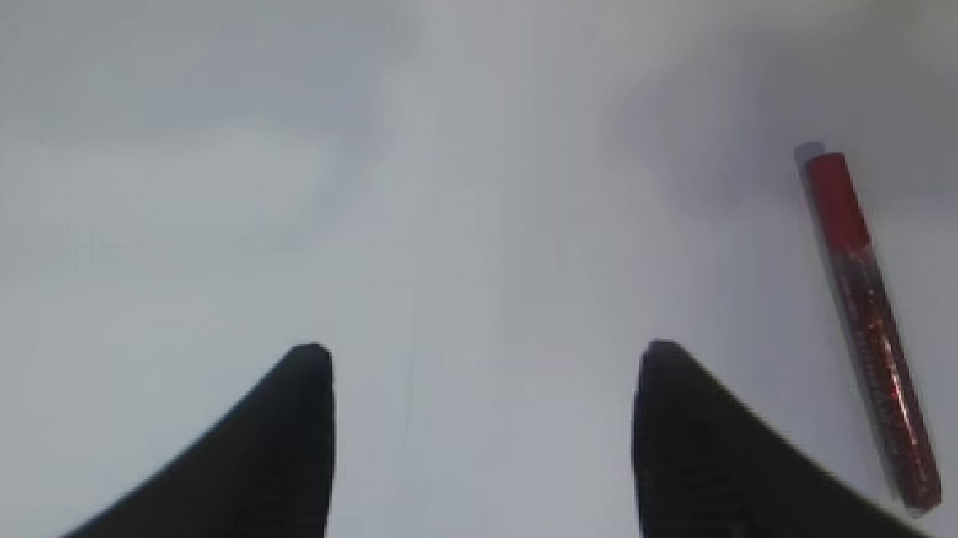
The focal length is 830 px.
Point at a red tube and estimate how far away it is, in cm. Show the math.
Position in the image: (859, 280)
Edges: (822, 155), (924, 510)
Size in the image = sqrt((924 - 822)^2 + (510 - 155)^2) = 369 px
True size ≈ 12.6 cm
Depth = focal length * true size / size in the image = 830 * 12.6 / 369 = 28.3 cm
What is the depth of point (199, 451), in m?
0.088
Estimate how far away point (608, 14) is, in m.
0.288
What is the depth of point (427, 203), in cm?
28.1
